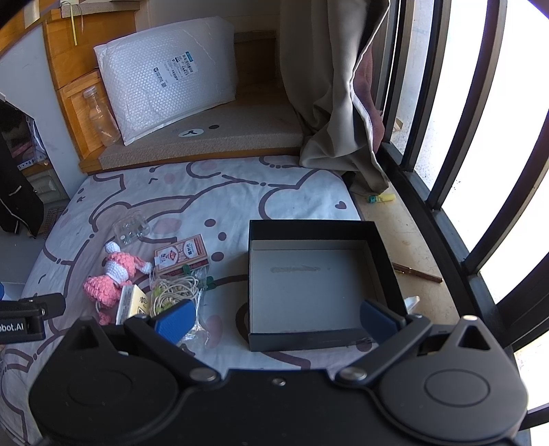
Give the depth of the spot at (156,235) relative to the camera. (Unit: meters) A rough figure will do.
0.44 m

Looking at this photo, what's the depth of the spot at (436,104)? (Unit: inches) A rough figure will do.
15 in

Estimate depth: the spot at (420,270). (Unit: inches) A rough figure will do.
18 in

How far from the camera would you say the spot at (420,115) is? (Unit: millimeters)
405 mm

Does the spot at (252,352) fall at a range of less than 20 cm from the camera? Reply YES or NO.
NO

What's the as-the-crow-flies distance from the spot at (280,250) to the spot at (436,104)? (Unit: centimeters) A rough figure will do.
41 cm

